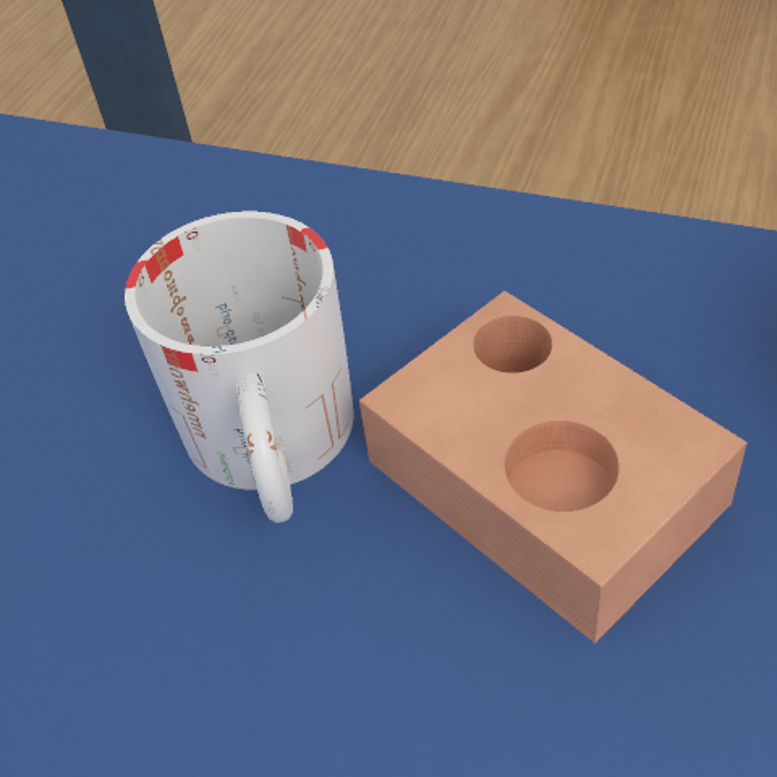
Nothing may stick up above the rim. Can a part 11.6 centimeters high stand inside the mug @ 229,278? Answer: No
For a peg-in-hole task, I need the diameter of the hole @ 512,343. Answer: 3.3 centimeters
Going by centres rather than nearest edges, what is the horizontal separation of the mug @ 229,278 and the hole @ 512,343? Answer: 10.8 centimeters
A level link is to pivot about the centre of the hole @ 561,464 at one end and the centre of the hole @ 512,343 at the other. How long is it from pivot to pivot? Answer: 6.4 centimeters
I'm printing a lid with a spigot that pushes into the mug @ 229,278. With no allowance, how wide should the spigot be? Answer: 7.2 centimeters
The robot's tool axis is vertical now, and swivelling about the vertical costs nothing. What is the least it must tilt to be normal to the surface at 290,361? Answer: 89°
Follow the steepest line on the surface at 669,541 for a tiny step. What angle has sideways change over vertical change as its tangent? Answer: 0°
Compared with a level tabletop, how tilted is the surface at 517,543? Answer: 90°
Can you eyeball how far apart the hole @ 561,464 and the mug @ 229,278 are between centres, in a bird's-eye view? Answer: 13.7 centimeters
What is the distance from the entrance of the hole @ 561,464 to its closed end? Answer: 1.8 centimeters
